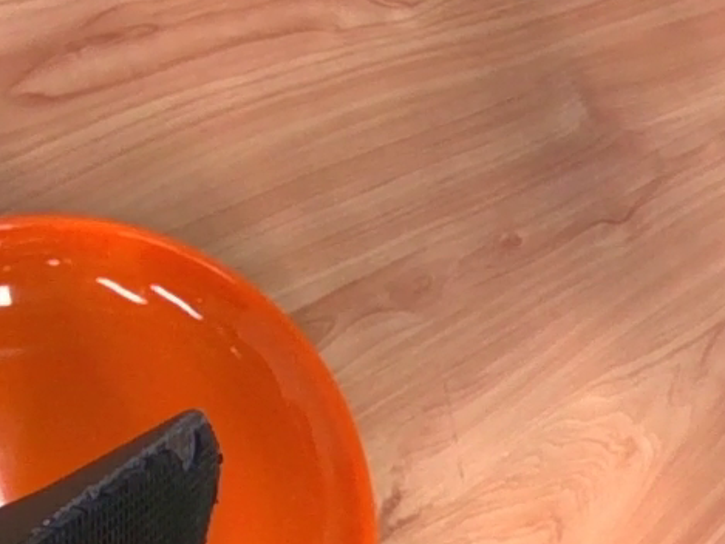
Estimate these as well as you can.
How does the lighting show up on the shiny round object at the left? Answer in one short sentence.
Bright white reflections of the lights show on its glossy surface.
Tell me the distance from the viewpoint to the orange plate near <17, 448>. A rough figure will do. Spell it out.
two hundred forty-seven millimetres
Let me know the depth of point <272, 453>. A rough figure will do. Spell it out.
two hundred seventy-three millimetres
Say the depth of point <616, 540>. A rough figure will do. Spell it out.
three hundred fifty-three millimetres
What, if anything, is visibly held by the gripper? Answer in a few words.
Nothing that can be seen
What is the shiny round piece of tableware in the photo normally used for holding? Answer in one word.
Food
